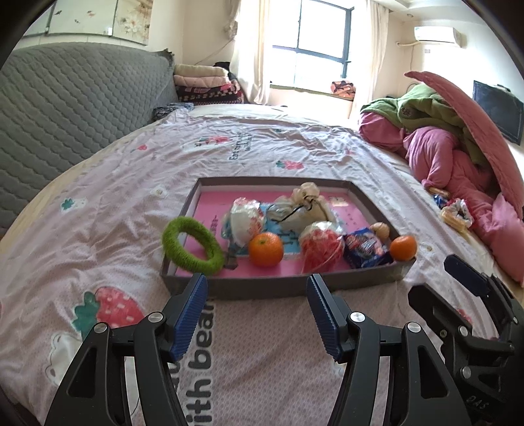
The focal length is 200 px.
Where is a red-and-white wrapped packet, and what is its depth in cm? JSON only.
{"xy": [321, 244], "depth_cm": 19.7}
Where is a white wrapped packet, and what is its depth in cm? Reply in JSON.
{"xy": [246, 221], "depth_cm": 22.7}
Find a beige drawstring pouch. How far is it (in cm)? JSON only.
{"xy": [305, 210], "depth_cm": 25.7}
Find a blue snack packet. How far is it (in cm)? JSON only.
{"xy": [365, 251], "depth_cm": 21.2}
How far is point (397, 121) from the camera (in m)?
0.704
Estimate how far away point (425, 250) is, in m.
0.264
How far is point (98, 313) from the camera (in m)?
0.151
